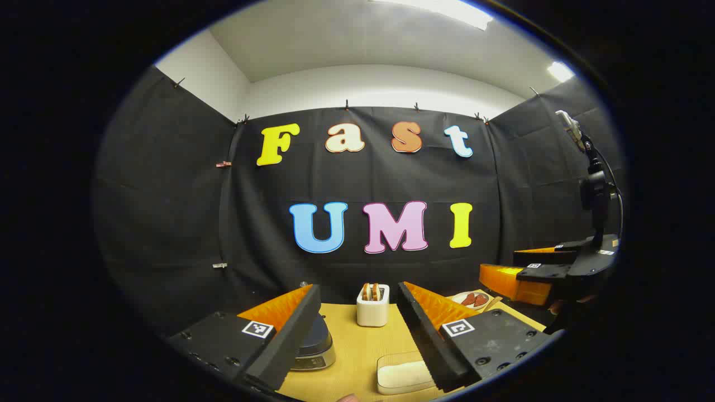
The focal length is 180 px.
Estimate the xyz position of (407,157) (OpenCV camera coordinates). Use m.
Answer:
(0.278, -0.327, 1.047)

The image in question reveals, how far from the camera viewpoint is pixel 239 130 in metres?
1.09

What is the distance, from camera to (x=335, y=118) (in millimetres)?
1104

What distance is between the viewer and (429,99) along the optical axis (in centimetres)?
112.3

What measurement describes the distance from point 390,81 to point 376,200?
3.811 feet

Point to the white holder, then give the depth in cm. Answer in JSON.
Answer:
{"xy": [373, 306], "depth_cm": 60.6}

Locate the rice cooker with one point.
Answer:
[313,341]

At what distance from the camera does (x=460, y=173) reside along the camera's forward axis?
3.324 ft

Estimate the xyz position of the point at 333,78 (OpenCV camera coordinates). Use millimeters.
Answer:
(-248, -1238, 1176)

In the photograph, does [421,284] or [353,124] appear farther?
[353,124]

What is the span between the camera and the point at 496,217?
3.188ft

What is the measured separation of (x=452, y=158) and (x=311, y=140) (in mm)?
929

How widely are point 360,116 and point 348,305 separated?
1.33 meters

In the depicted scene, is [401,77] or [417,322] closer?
[417,322]

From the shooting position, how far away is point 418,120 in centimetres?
107.1

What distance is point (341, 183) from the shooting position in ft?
3.41

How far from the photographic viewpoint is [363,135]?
1.07 meters

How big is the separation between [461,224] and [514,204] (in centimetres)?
44.1
